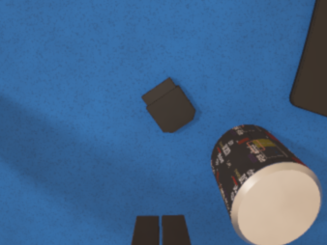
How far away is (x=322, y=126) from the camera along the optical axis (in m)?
0.306

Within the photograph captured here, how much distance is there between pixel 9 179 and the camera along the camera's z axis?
1.048 feet

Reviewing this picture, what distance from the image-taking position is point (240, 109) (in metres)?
0.301

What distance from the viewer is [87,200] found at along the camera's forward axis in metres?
0.326

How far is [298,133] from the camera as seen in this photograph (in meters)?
0.308

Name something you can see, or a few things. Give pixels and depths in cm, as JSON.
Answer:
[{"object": "can", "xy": [264, 186], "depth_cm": 20.3}, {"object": "plug", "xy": [168, 106], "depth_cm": 28.9}]

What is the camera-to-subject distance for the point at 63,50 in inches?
11.21
